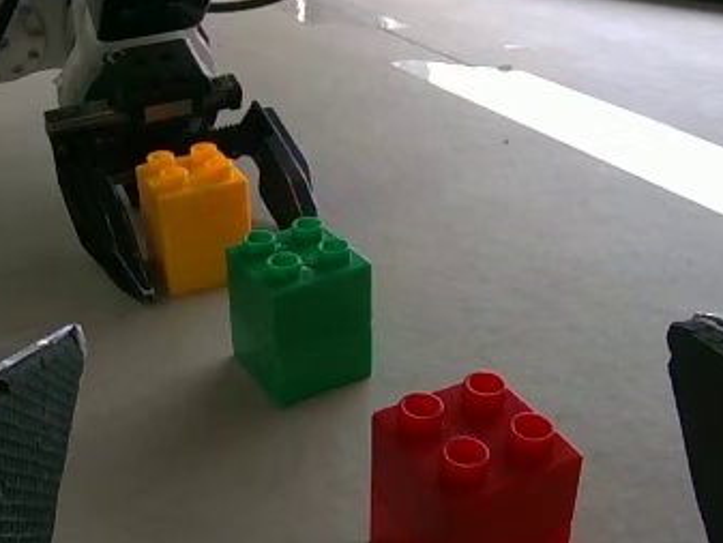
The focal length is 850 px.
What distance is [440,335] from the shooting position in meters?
0.265

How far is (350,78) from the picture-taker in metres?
0.480

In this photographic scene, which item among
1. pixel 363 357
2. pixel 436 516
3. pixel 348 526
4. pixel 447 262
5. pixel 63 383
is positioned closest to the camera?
pixel 63 383

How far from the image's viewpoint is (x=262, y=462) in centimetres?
21.7

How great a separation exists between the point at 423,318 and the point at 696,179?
16.3 centimetres

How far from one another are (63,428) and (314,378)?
14.5 cm

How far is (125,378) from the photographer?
24.6 cm

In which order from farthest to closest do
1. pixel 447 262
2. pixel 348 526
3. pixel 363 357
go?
pixel 447 262, pixel 363 357, pixel 348 526

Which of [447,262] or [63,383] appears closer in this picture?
[63,383]

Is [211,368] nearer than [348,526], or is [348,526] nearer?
[348,526]

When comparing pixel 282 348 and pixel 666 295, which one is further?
pixel 666 295

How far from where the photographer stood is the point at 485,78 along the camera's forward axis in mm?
482

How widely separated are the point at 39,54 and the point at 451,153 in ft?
0.614

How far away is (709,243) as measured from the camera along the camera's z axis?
0.316 metres

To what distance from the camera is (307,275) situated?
22.4 cm

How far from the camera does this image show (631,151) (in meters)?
0.393

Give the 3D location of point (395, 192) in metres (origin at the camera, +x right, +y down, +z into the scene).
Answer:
(0.014, -0.033, 0.351)

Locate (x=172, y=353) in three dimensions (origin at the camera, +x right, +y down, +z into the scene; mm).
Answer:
(-58, 25, 257)

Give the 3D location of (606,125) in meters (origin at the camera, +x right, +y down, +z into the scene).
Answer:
(0.118, -0.071, 0.420)

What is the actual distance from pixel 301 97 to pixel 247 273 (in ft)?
0.795

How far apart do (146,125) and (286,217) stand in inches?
2.42

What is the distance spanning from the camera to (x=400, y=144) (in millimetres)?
395

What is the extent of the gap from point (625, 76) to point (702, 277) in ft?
0.753
